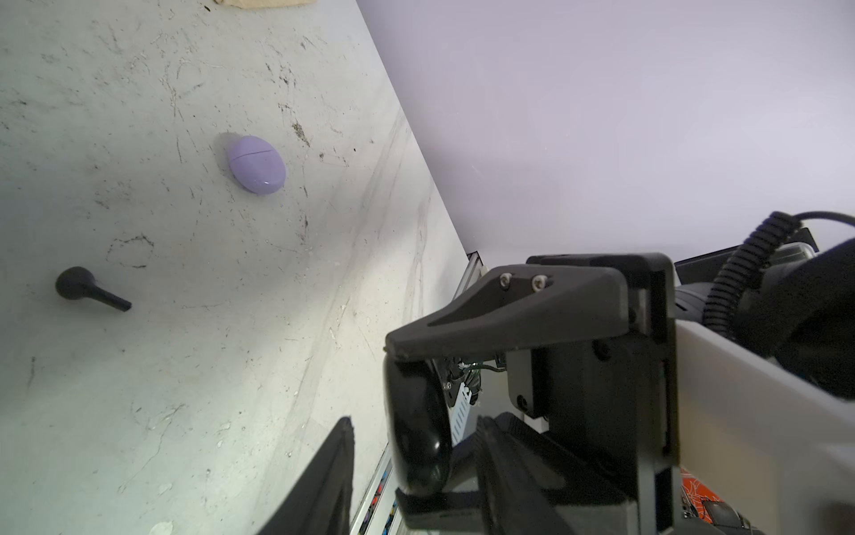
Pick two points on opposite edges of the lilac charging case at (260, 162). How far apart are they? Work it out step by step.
True size ≈ 4.3 cm
Edge pixels: (240, 183), (274, 149)
Size in pixels = √((274 − 240)² + (183 − 149)²) = 48 px
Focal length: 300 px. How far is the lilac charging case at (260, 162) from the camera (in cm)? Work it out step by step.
Distance = focal length × true size / size in pixels = 300 × 4.3 / 48 = 26.9 cm
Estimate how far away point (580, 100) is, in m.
0.585
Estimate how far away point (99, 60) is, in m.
0.204
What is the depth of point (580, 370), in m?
0.126
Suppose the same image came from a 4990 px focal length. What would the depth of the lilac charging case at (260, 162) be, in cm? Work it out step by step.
Distance = focal length × true size / size in pixels = 4990 × 4.3 / 48 = 447.0 cm
